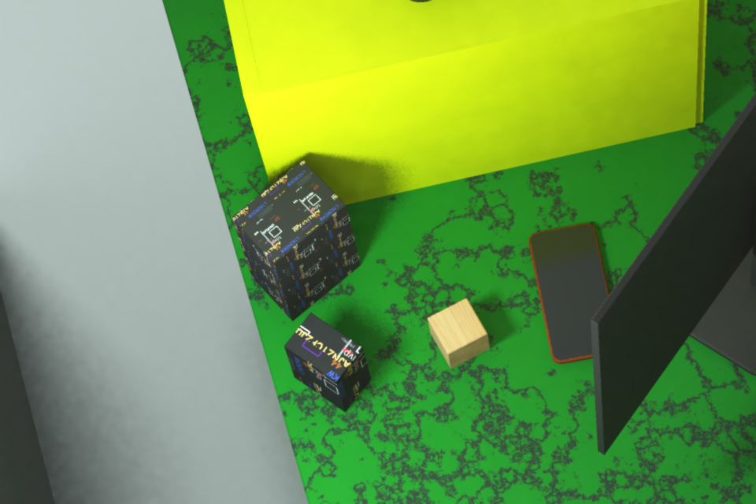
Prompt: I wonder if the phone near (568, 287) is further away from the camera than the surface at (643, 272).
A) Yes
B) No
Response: A

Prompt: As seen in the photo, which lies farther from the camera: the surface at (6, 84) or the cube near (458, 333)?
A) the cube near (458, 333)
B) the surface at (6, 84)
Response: B

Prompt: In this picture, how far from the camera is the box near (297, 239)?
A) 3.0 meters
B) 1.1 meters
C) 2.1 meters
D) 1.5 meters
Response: A

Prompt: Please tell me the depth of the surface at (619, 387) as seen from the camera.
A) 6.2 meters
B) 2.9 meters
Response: B

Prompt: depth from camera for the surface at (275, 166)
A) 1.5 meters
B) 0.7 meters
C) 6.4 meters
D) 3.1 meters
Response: D

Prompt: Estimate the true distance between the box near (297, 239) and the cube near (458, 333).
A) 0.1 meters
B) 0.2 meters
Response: B

